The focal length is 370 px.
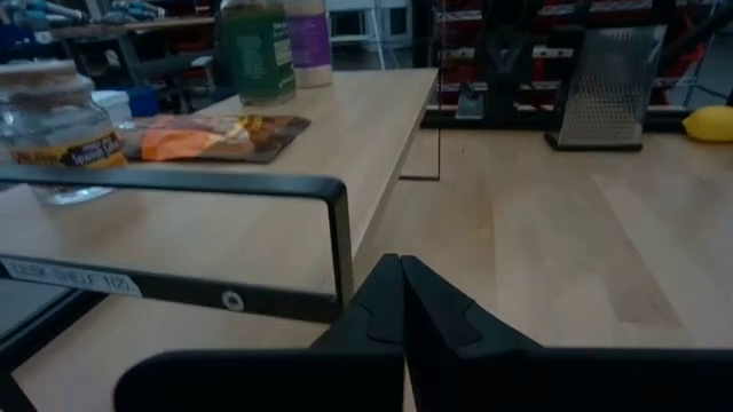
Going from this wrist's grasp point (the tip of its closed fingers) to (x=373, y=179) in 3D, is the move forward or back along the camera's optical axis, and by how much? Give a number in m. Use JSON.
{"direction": "forward", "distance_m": 0.078}

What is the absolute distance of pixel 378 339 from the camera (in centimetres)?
6.1

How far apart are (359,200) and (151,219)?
8.8cm

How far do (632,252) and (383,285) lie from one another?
364 mm

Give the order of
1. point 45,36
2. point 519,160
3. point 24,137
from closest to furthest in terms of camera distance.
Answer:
point 24,137 → point 519,160 → point 45,36

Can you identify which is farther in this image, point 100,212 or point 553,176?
point 553,176

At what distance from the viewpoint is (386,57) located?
16.086 ft

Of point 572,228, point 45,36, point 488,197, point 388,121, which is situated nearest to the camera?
point 388,121

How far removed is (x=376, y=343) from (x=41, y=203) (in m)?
0.19

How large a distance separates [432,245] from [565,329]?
0.471 feet

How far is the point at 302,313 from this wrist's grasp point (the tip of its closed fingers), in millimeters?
34

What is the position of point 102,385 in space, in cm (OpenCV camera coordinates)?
(-18.5, 12.2, 25.5)

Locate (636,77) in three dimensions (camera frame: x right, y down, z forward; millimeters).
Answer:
(379, -189, 521)

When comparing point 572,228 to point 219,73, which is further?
point 219,73

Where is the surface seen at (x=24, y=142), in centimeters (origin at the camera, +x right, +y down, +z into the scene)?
(-13.7, -2.7, 14.6)

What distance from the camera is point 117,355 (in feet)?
0.91

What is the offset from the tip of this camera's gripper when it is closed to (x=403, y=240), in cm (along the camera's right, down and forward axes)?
(2.6, 1.3, 28.0)

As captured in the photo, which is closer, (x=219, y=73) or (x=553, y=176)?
(x=553, y=176)

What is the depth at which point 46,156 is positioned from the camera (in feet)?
0.49

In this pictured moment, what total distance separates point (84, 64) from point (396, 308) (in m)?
4.24

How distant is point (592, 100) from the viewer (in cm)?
54.3

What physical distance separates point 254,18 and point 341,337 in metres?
0.29

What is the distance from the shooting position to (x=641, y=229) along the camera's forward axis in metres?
0.38

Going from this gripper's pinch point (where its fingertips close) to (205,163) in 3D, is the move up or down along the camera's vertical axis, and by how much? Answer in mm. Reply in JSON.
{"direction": "up", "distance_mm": 44}

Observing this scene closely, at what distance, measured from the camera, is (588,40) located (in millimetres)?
510

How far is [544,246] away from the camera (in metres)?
0.37

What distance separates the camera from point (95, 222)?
0.16m
